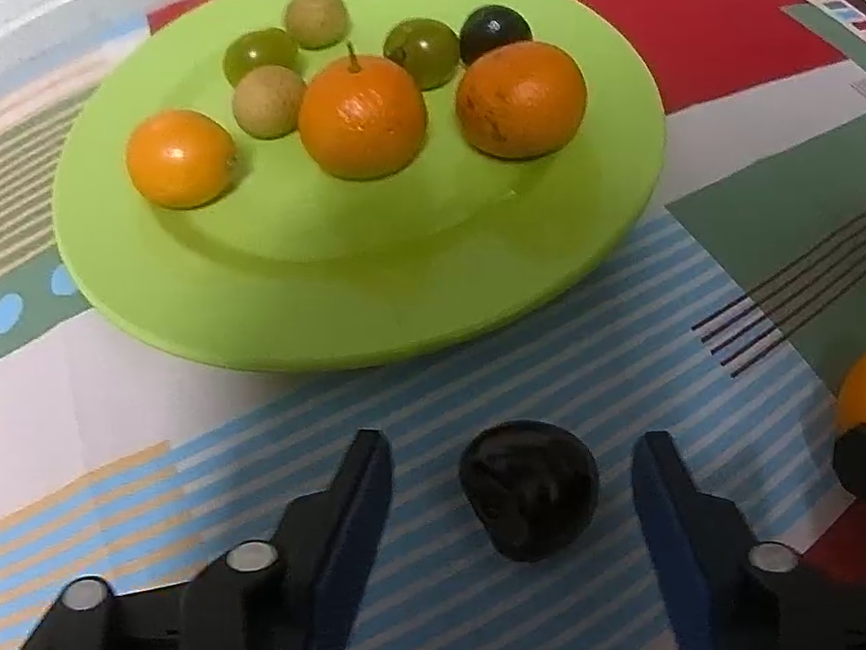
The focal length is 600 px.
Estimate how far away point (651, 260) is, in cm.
17.7
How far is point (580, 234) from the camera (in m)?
0.16
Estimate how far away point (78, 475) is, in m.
0.12
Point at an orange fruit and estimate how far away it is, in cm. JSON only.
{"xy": [520, 101], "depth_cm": 16.5}
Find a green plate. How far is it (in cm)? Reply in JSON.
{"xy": [305, 271], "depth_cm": 15.7}
